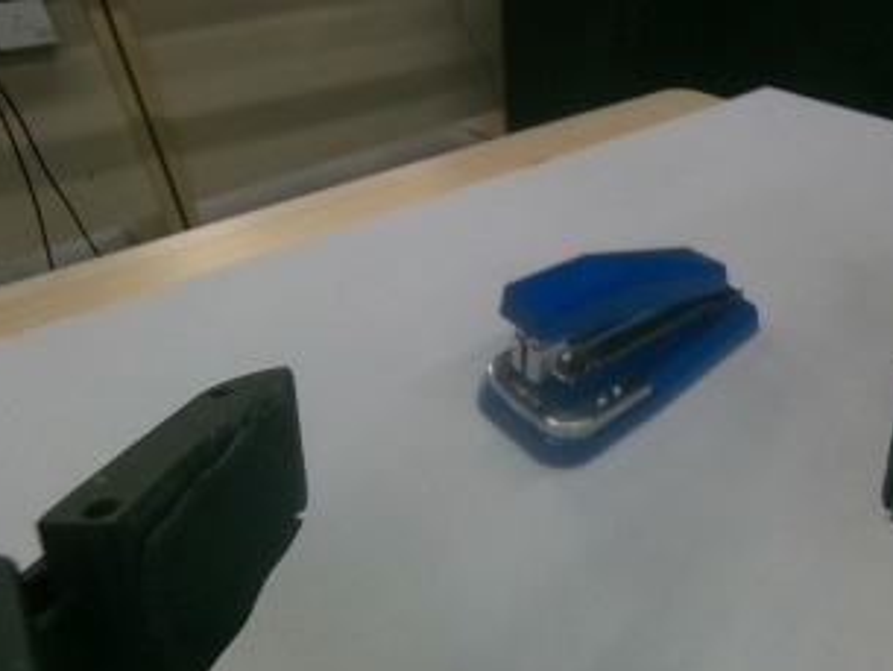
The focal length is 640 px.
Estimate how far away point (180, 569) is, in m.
0.063
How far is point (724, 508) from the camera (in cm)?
21.6
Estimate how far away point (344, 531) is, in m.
0.208
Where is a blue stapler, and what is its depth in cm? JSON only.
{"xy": [628, 317], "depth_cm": 25.1}
